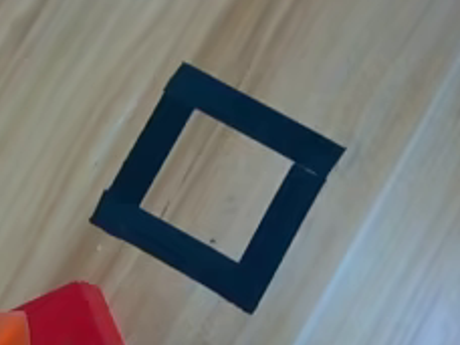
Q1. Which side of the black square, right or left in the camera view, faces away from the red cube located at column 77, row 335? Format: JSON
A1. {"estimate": "right"}

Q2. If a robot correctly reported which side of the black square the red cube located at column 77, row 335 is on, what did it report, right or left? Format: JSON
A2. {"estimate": "left"}

